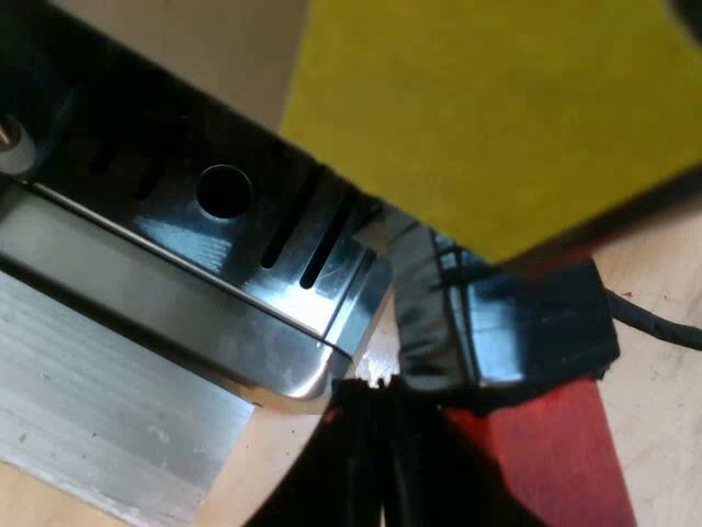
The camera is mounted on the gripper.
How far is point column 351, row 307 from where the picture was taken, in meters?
Close to 0.237 meters.
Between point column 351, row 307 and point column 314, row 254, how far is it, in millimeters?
Roughly 23 millimeters.
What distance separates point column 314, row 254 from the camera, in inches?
Point column 314, row 254 sits about 9.3 inches away.
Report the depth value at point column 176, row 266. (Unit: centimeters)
About 22.2 centimeters from the camera.
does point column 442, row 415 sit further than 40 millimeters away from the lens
Yes
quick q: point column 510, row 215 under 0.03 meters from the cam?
No
